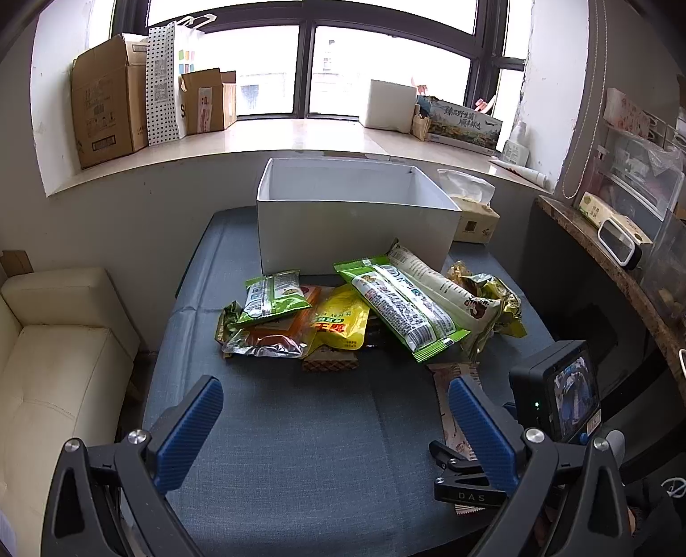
The point at column 533, row 440 appears at a camera distance of 6 cm.
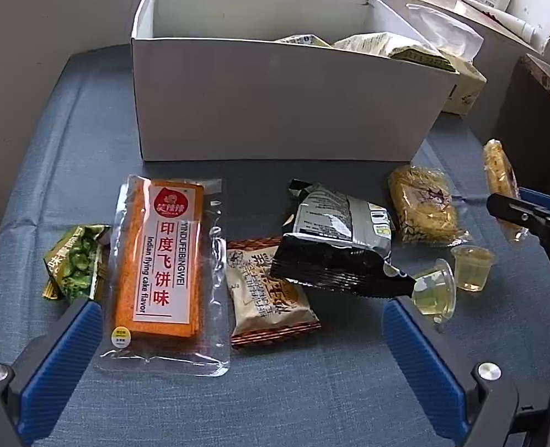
The point at column 47, row 314 appears at a camera distance of 19 cm.
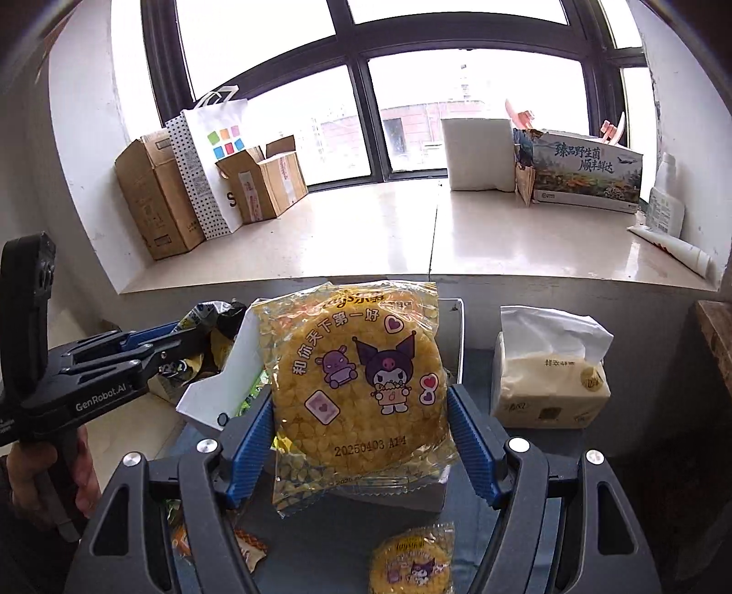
The point at column 327, row 256 appears at a camera distance of 44 cm.
